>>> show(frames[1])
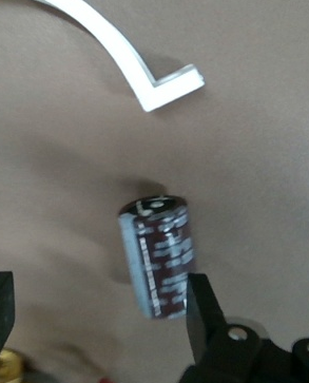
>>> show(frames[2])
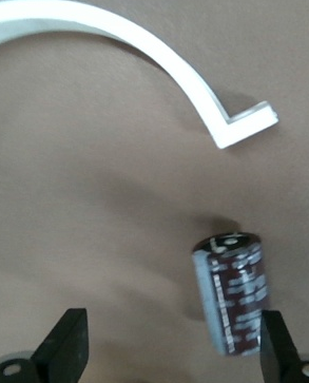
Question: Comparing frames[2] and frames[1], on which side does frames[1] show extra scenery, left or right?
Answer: Right.

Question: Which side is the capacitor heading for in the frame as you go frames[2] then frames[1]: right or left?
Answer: Left.

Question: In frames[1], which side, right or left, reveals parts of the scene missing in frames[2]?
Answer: Right.

